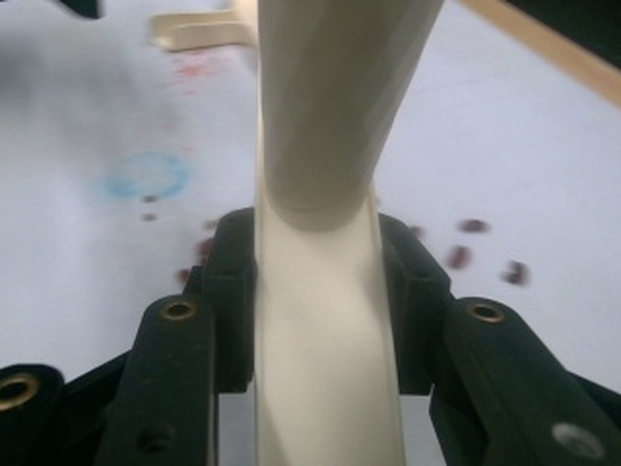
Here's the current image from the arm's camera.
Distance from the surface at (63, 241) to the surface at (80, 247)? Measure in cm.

It comes to 1.2 centimeters.

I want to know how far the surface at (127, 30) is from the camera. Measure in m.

0.380 meters.

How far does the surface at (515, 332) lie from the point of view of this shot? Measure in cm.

Somewhere near 7.0 centimeters.

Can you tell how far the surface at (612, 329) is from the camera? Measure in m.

Approximately 0.238 meters.

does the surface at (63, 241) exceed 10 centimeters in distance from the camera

yes

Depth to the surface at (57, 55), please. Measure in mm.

Roughly 344 millimeters.

